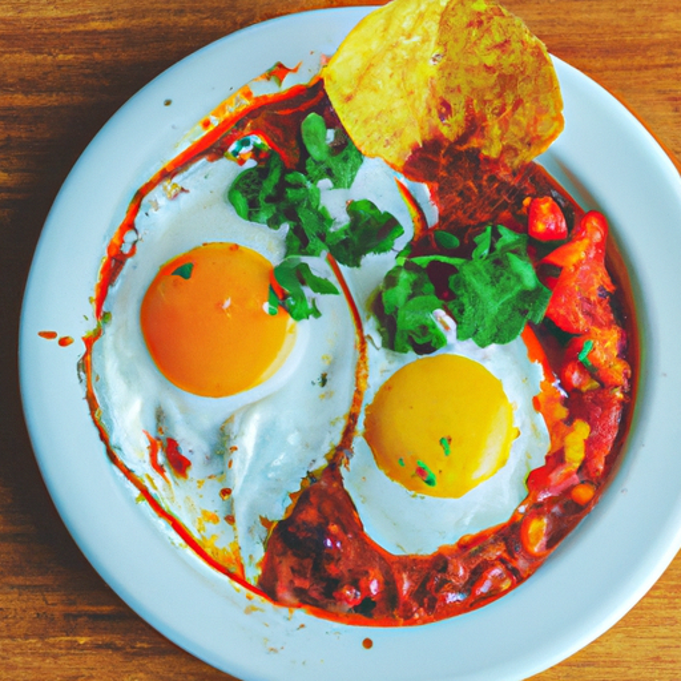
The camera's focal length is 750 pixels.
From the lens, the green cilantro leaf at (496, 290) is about twenty-one centimetres away.
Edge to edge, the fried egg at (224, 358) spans eight centimetres.
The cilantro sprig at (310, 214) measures four centimetres across.
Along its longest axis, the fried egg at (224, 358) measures twelve centimetres.
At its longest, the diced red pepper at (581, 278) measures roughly four centimetres.
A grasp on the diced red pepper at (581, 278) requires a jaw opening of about two centimetres.
